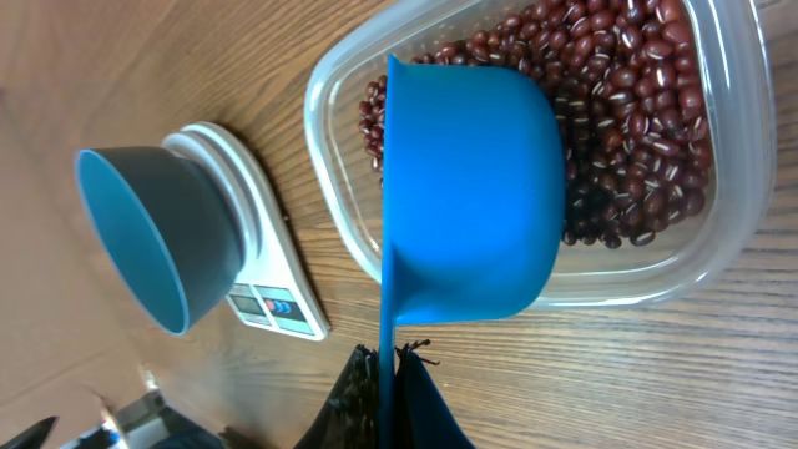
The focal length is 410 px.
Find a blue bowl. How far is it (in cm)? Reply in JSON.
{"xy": [153, 201], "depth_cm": 27.6}
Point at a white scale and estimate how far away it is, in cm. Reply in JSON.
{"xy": [269, 298], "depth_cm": 39.6}
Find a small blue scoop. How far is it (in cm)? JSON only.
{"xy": [475, 164], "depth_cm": 9.9}
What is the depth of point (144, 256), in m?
0.398
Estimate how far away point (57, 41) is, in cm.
54.3
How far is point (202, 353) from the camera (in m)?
0.675
